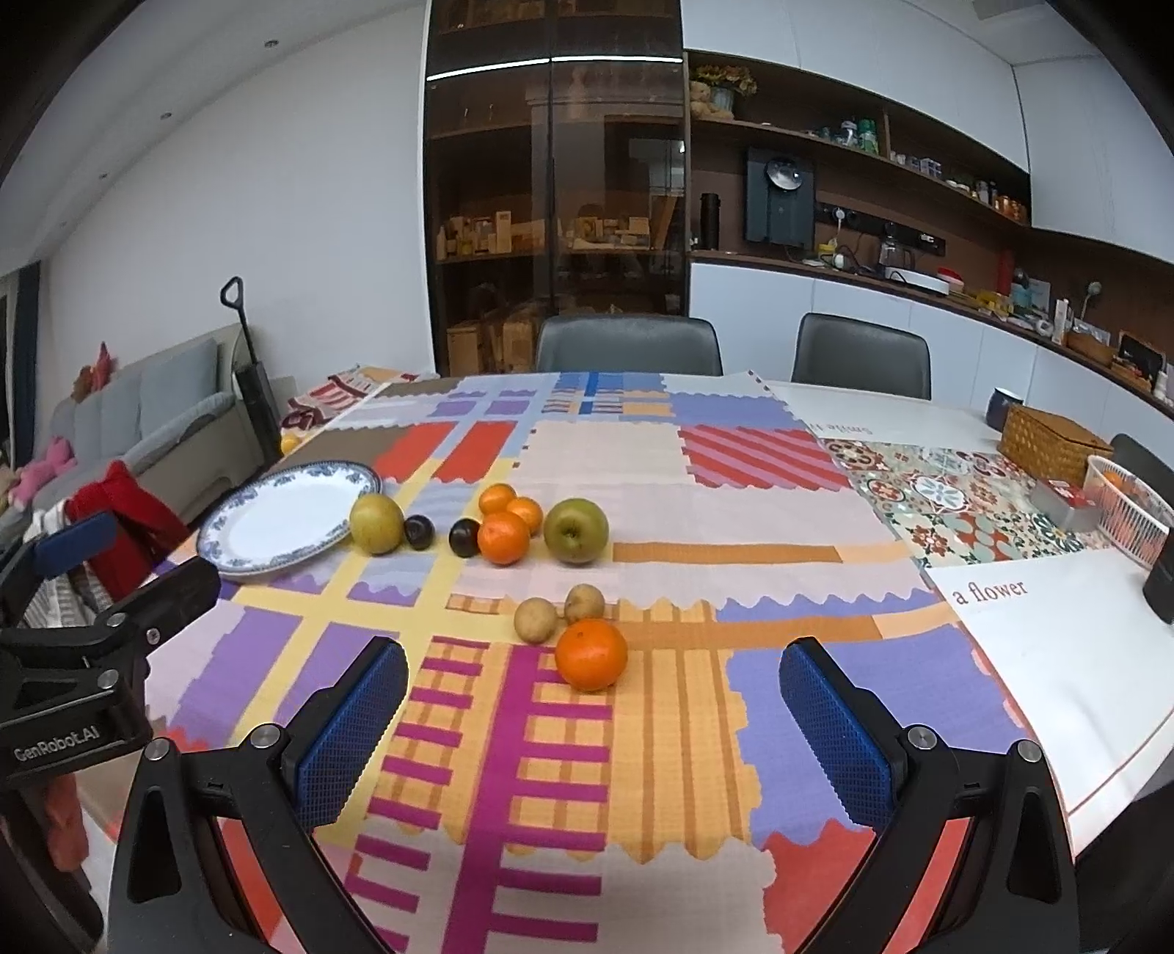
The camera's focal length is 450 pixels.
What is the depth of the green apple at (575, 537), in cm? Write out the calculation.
Real size ≈ 4.8 cm
Opposite edges: (575, 498), (575, 564)
Size in the image = 564 - 498 = 66 px
Depth = focal length · real size / size in the image = 450 · 4.8 / 66 = 32.7 cm
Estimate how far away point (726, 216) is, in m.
1.385
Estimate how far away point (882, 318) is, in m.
1.150
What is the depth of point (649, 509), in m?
0.410
